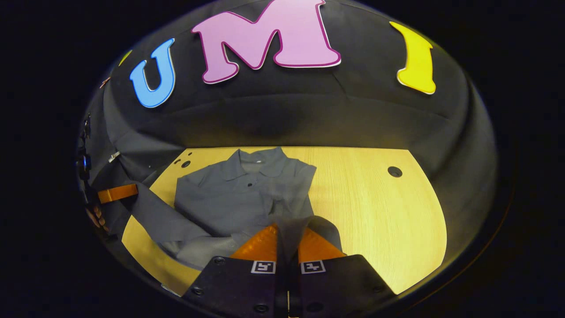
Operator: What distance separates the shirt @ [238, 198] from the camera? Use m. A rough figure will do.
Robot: About 0.34m.
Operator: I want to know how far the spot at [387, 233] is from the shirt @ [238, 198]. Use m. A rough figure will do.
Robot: About 0.37m.
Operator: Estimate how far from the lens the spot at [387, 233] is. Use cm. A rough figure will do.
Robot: About 21cm.
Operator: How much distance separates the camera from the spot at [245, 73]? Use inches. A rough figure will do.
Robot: About 11in.
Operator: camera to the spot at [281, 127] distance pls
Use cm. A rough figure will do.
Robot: About 44cm.
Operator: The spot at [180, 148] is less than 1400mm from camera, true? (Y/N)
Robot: Y.
